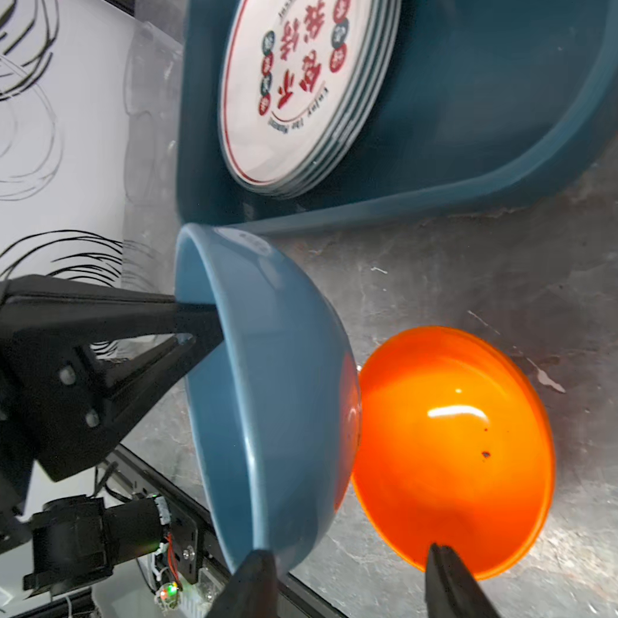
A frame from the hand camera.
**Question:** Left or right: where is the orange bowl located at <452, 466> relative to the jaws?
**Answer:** right

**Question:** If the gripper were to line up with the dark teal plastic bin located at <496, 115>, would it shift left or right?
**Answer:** right

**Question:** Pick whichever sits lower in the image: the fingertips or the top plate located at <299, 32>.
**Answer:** the fingertips

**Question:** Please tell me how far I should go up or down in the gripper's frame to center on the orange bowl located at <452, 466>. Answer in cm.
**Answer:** 7.3 centimetres down

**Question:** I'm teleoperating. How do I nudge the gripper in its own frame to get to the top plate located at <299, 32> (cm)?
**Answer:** 3.4 centimetres to the left; 15.0 centimetres up; 32.3 centimetres forward

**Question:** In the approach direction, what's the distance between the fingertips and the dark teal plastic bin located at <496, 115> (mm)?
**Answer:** 195 millimetres

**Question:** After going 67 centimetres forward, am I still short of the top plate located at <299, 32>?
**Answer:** no

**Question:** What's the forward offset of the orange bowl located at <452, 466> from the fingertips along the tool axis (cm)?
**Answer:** 10.7 centimetres

